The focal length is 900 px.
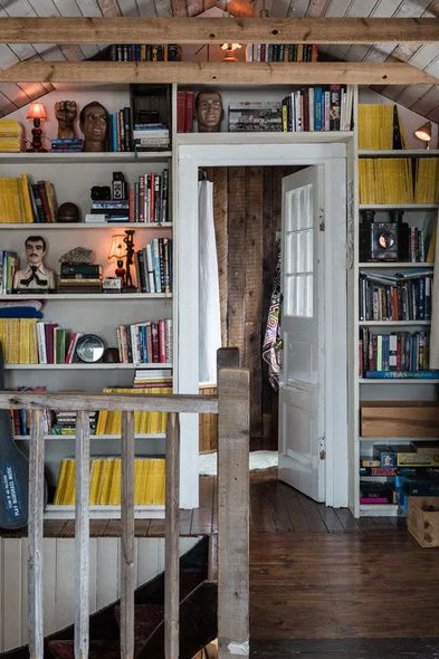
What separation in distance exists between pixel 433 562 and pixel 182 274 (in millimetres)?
2148

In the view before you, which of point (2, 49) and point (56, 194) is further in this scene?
point (56, 194)

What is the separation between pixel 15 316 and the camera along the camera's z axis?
17.5 feet

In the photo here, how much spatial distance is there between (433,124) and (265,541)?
2.72 metres

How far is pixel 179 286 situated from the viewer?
5.38 metres

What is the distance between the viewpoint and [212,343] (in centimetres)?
689

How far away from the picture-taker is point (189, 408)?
8.92 ft

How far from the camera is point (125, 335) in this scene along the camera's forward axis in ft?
17.7

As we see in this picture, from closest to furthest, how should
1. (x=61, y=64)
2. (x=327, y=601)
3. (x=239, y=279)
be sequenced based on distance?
1. (x=327, y=601)
2. (x=61, y=64)
3. (x=239, y=279)

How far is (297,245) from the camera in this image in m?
6.00

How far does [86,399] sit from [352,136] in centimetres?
317

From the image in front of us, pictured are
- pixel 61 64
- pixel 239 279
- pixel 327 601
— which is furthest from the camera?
pixel 239 279

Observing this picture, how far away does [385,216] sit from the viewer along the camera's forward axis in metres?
5.52

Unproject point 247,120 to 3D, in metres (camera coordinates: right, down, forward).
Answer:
(0.17, -1.27, 5.39)

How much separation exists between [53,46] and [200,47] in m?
0.91

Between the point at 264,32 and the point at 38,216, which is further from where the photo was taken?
the point at 38,216

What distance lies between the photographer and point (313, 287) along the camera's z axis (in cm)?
571

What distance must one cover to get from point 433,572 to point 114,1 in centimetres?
330

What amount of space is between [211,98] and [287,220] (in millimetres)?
1176

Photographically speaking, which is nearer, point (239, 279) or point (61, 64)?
point (61, 64)

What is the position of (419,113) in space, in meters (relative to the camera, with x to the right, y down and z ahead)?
(1.24, -1.34, 5.56)

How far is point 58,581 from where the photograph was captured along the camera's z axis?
4.96m

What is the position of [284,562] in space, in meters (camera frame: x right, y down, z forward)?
(0.31, 1.13, 4.50)
